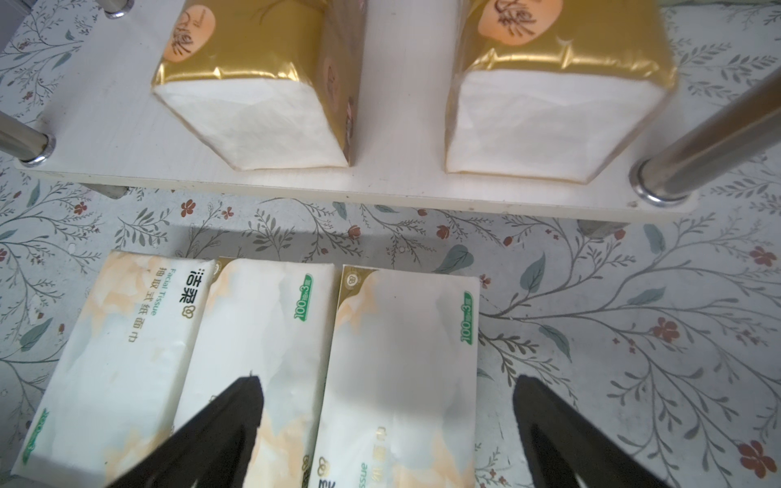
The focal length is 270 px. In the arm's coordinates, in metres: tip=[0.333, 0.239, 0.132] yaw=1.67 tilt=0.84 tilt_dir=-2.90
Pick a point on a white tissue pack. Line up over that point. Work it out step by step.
White tissue pack: at (397, 417)
Spot straight below the gripper: (405, 379)
Offset right in the picture ≈ -0.005 m
Offset up in the picture ≈ -0.017 m
Picture right, in the arm's axes = (cos(yaw), sin(yaw)) = (cos(1.67), sin(1.67)) = (-0.099, 0.995)
Picture up, in the arm's axes = (-sin(yaw), cos(yaw)) = (-0.995, -0.099)
Move = offset right × picture right + offset up × picture up = -0.005 × (-0.099, 0.995) + (-0.017) × (-0.995, -0.099) = (0.017, -0.003) m
Goal = tip + move = (0.333, 0.239) + (0.017, -0.003) = (0.350, 0.236) m
Distance to move = √(0.017² + (-0.003)²) = 0.017 m
Lined up already (within 0.02 m)? 0.017 < 0.02, so yes
